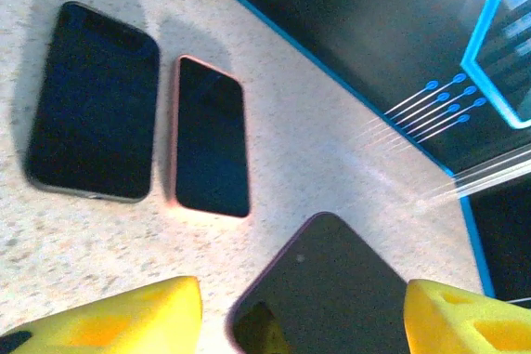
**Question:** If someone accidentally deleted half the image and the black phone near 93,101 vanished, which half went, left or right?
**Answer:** Left.

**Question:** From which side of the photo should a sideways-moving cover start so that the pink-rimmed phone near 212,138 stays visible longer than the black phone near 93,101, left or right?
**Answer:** Left.

